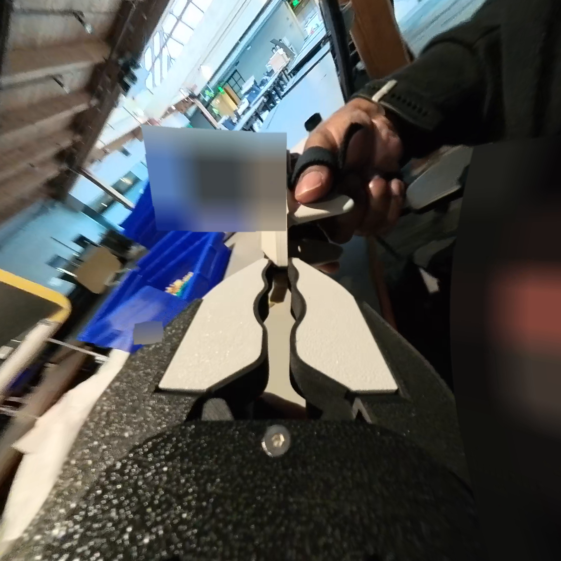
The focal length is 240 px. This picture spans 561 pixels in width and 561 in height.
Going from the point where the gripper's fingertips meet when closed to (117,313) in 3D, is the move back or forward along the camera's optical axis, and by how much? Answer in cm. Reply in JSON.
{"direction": "forward", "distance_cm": 24.7}

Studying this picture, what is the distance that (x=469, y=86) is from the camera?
187 millimetres

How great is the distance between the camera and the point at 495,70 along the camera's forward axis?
178mm

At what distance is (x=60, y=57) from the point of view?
3.755 m

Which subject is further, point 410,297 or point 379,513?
point 410,297

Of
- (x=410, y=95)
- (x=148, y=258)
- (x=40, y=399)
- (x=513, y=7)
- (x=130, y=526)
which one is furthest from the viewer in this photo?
(x=40, y=399)

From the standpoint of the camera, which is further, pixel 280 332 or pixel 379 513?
pixel 280 332

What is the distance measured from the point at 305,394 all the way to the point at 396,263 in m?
0.221

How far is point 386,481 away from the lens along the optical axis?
4.4 centimetres

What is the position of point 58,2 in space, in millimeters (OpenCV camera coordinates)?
(-3044, -3823, 3233)

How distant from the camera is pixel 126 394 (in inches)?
2.41

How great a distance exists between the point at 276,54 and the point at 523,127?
5975mm

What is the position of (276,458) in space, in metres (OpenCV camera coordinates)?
(-0.001, 0.036, 0.047)

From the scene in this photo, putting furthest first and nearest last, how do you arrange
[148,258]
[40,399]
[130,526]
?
[40,399]
[148,258]
[130,526]

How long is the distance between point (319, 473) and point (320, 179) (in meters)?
0.147

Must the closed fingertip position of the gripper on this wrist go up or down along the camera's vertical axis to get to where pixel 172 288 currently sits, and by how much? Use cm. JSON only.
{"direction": "down", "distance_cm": 3.2}

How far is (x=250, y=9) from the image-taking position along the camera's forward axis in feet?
14.639

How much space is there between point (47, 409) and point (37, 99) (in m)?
5.813

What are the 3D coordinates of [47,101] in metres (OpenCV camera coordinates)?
(-4.332, -3.323, 4.370)

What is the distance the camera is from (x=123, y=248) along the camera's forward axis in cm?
281.7

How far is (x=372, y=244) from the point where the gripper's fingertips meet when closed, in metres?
0.138

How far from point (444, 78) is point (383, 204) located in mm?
112

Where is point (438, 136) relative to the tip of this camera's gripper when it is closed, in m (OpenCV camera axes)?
(0.139, -0.115, 0.063)

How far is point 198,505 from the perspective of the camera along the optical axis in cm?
4.1

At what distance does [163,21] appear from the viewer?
4.267 m

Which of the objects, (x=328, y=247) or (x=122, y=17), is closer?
(x=328, y=247)

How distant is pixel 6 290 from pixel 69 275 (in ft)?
9.391
